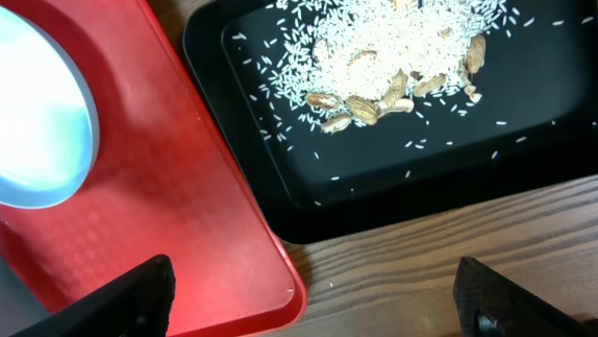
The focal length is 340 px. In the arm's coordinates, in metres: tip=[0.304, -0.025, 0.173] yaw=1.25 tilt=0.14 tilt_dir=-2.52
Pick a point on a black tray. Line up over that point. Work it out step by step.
Black tray: at (547, 81)
Spot straight below the gripper: (340, 115)
Gap right in the image ~ 0.144 m
Gap up in the image ~ 0.030 m
Image right, in the arm's axes = (cos(yaw), sin(yaw)) = (cos(1.25), sin(1.25)) = (0.315, 0.949)
Image up, in the arm's axes = (-sin(yaw), cos(yaw)) = (-0.949, 0.315)
Move = gap right * image right + gap up * image up = 0.144 * (0.315, 0.949) + 0.030 * (-0.949, 0.315) = (0.017, 0.146) m
Goal = tip + move = (0.304, -0.025) + (0.017, 0.146) = (0.321, 0.121) m
Length of the move = sqrt(0.017**2 + 0.146**2) = 0.147 m
Lined up before moving (within 0.02 m)? 0.147 >= 0.02, so no
